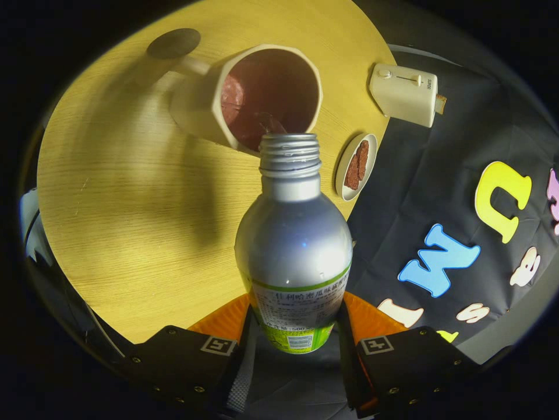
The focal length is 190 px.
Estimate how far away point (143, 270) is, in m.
0.178
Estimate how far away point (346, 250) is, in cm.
8.7
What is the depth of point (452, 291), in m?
0.552
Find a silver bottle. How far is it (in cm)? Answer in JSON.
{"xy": [292, 245], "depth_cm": 7.4}
